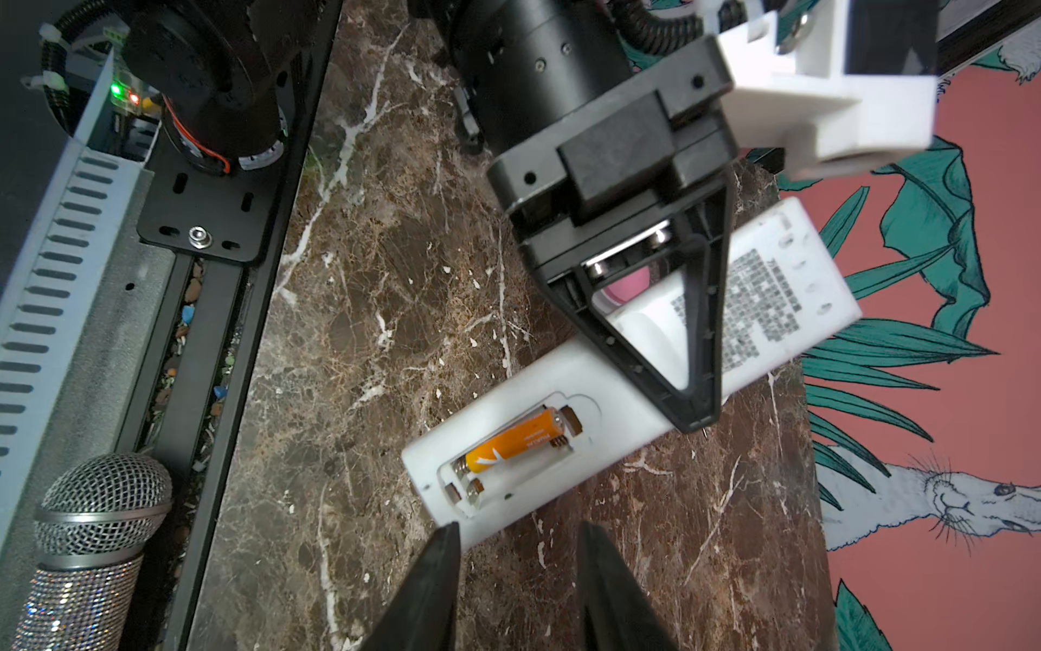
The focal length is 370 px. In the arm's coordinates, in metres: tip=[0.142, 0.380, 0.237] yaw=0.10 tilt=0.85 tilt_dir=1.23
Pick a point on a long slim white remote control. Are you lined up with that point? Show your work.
Long slim white remote control: pixel (568, 375)
Going straight down, the gripper lands at: (386, 481)
Error right in the picture ~ 0.034 m
Error up in the picture ~ 0.049 m
Picture right, in the arm's axes = (cos(yaw), sin(yaw)) = (cos(0.10), sin(0.10)) = (0.995, 0.100)
Picture up, in the arm's axes = (-sin(yaw), cos(yaw)) = (-0.100, 0.995)
Move = error right * picture right + error up * picture up = 0.034 * (0.995, 0.100) + 0.049 * (-0.100, 0.995) = (0.029, 0.052) m
New position = tip + move = (0.142, 0.380) + (0.029, 0.052) = (0.171, 0.432) m
Distance to move = sqrt(0.029**2 + 0.052**2) = 0.060 m
Lined up (within 0.02 m)? 0.060 >= 0.02, so no
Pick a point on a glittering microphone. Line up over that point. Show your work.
Glittering microphone: pixel (102, 508)
Going straight down, the gripper lands at: (386, 481)
Error right in the picture ~ -0.145 m
Error up in the picture ~ -0.004 m
Picture right, in the arm's axes = (cos(yaw), sin(yaw)) = (cos(0.10), sin(0.10)) = (0.995, 0.100)
Picture up, in the arm's axes = (-sin(yaw), cos(yaw)) = (-0.100, 0.995)
Move = error right * picture right + error up * picture up = -0.145 * (0.995, 0.100) + (-0.004) * (-0.100, 0.995) = (-0.144, -0.018) m
New position = tip + move = (0.142, 0.380) + (-0.144, -0.018) = (-0.002, 0.362) m
Distance to move = sqrt((-0.144)**2 + (-0.018)**2) = 0.145 m
Already lined up (within 0.02 m)? 0.145 >= 0.02, so no
